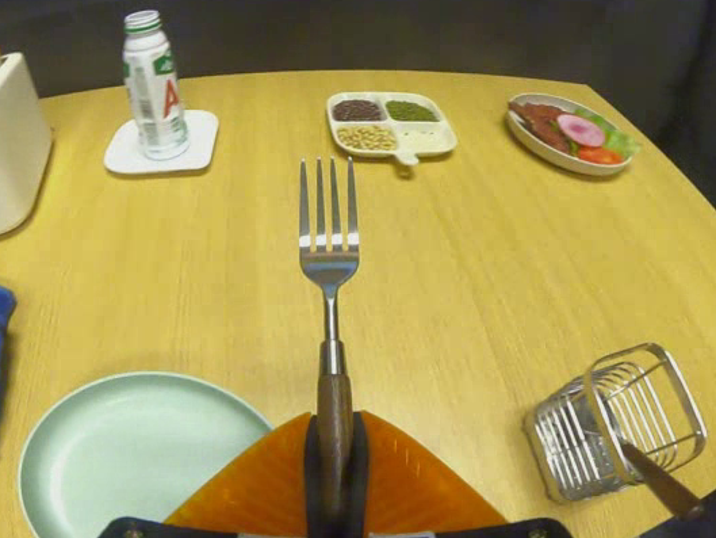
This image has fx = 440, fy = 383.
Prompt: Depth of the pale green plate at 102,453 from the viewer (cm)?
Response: 23.2

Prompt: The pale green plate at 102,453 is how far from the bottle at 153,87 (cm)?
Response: 38.0

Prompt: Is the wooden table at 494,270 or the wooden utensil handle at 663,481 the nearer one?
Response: wooden utensil handle

